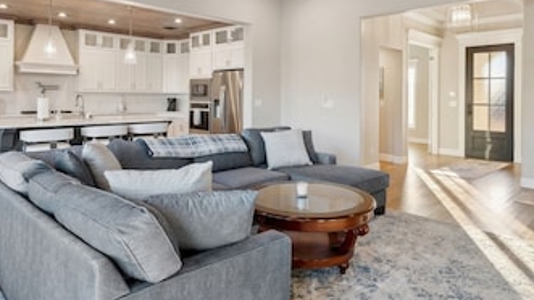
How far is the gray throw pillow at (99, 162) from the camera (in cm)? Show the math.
Edge pixels: (83, 143), (108, 188)
True size ≈ 37.8 cm
Apparent size = √((108 - 83)² + (188 - 143)²) = 51 px
Focal length ≈ 400 px
Distance from the camera = focal length · true size / apparent size = 400 · 37.8 / 51 = 296.5 cm
